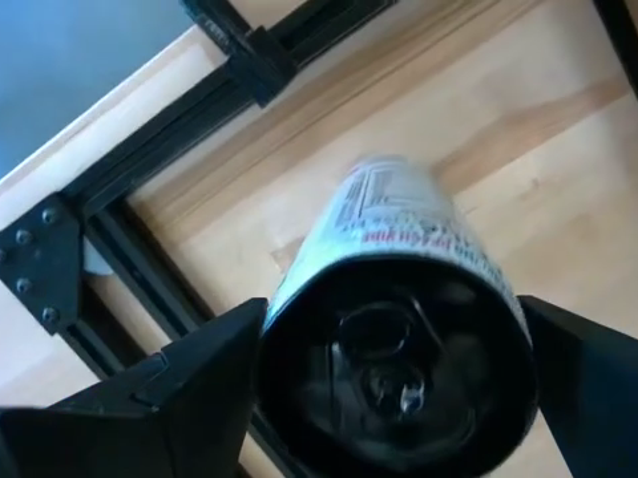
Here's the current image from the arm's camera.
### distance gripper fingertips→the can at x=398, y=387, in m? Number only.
0.029

